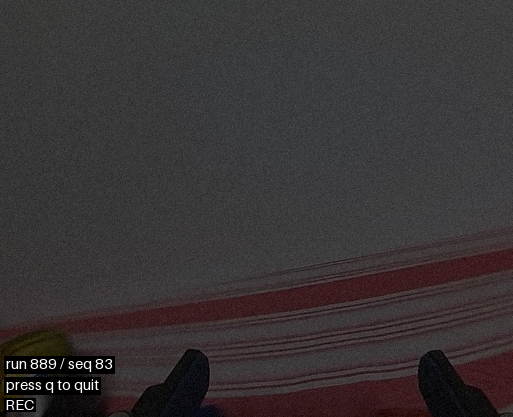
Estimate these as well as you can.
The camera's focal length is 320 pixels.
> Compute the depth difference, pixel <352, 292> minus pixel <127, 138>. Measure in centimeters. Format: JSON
{"answer_cm": -9.0}
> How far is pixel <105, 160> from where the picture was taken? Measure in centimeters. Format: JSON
{"answer_cm": 40.2}
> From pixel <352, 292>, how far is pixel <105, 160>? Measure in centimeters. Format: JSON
{"answer_cm": 34.9}
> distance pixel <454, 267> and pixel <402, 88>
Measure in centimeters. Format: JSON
{"answer_cm": 21.0}
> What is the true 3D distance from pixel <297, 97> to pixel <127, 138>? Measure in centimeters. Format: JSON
{"answer_cm": 21.5}
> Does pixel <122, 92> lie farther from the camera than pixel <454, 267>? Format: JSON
{"answer": true}
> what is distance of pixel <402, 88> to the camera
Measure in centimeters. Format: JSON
{"answer_cm": 33.2}
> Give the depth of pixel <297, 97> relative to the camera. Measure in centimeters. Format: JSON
{"answer_cm": 35.3}
